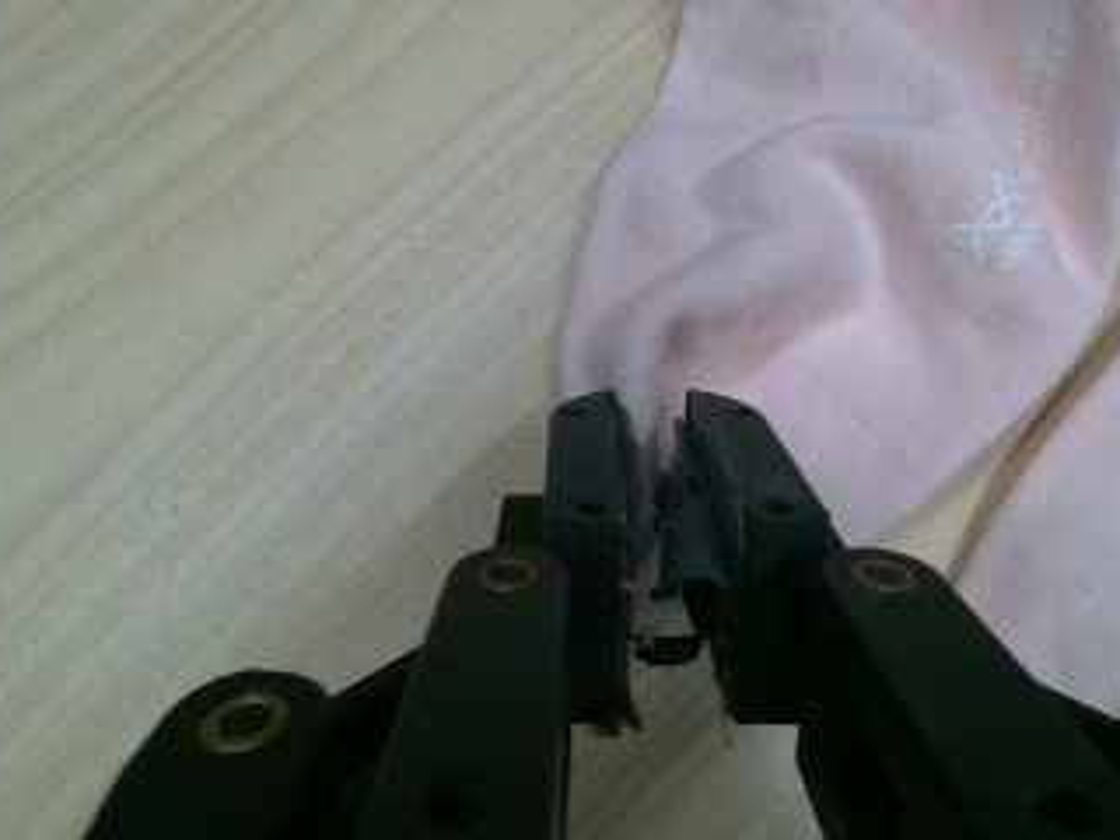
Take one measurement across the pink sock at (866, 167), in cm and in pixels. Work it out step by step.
True size ≈ 8.1 cm
Opposite edges: (673, 67), (1108, 292)
Size in the image = √((1108 − 673)² + (292 − 67)²) = 490 px
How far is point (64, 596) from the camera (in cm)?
11.1
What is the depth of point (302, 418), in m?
0.117
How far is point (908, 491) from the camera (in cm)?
10.1
